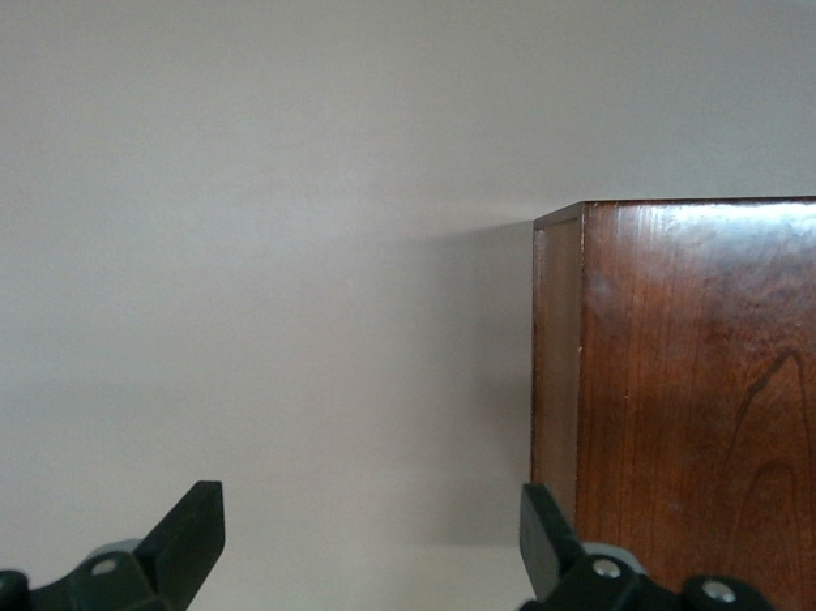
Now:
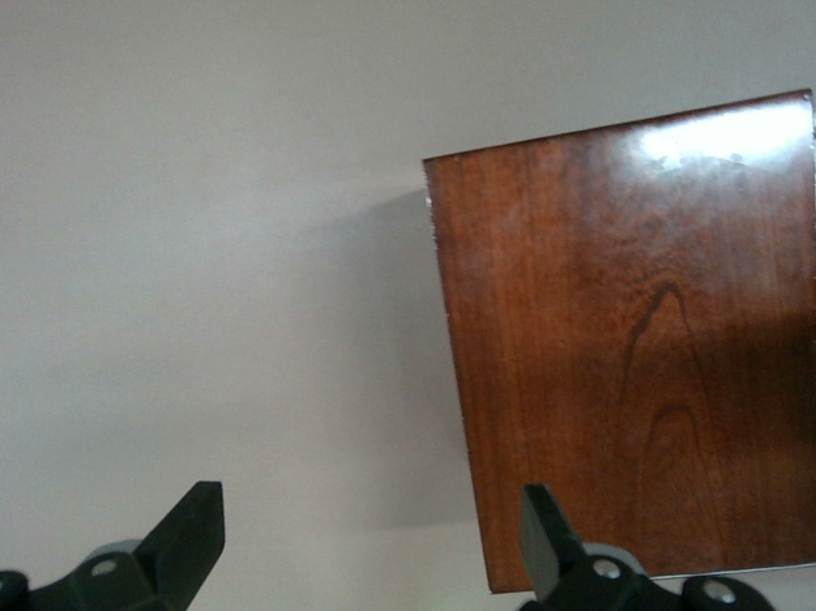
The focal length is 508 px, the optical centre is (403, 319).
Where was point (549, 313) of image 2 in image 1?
[676, 361]
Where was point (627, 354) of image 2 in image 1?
[742, 408]
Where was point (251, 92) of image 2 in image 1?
[374, 103]
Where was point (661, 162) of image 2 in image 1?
[803, 238]
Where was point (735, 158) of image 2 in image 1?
out of view
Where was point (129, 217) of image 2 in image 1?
[231, 203]
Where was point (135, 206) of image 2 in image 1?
[238, 194]
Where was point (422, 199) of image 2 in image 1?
[521, 230]
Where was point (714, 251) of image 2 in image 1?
out of view
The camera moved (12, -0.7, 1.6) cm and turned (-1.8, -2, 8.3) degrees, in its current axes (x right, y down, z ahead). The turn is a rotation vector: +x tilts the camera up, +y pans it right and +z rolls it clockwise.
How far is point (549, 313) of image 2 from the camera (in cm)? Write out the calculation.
Same point in image 1: (676, 361)
Lens distortion: small
Corrected for the turn = (676, 361) rotated by (1.8, 2, -8.3) degrees = (701, 304)
Disparity in x = 701 - 549 = 152 px
Pixels from centre = 701 - 403 = 298 px
Depth = (focal length · move right - pixels from centre · move ahead) / disparity = (508 · 12 - 298 · 1.6) / 152 = (6096 - 476.8) / 152 = 5619.2 / 152 = 37.0 cm
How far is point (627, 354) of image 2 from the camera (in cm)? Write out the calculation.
Same point in image 1: (742, 408)
Lens distortion: small
Corrected for the turn = (742, 408) rotated by (1.8, 2, -8.3) degrees = (775, 342)
Disparity in x = 775 - 627 = 148 px
Pixels from centre = 775 - 403 = 372 px
Depth = (focal length · move right - pixels from centre · move ahead) / disparity = (508 · 12 - 372 · 1.6) / 148 = (6096 - 595.2) / 148 = 5500.8 / 148 = 37.2 cm
